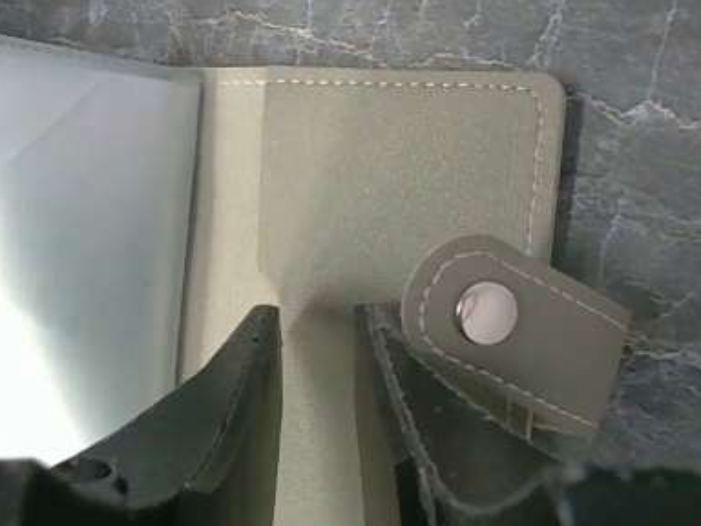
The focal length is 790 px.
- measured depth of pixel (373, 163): 153mm
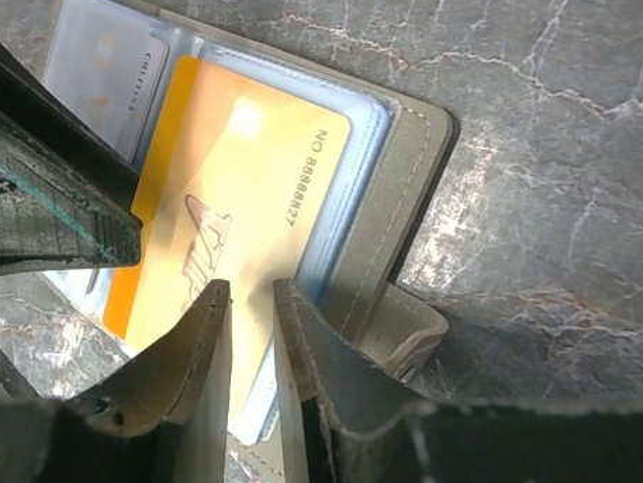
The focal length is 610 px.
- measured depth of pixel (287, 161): 149mm
